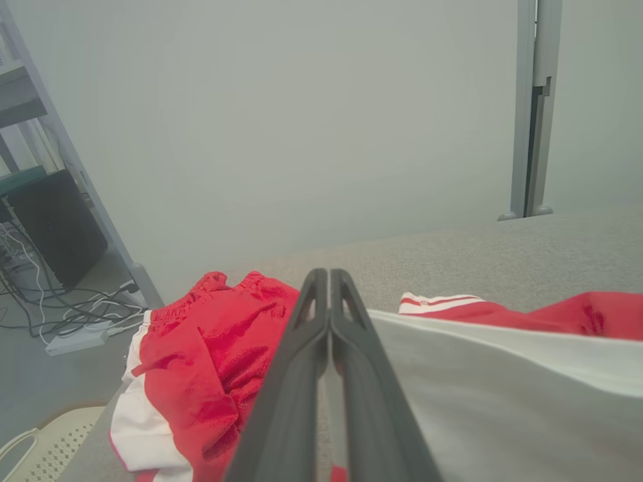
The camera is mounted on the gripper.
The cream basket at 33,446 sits 21 inches from the camera.
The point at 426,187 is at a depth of 28 inches.
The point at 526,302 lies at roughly 10 inches from the camera.
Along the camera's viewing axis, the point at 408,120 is 25 inches out.
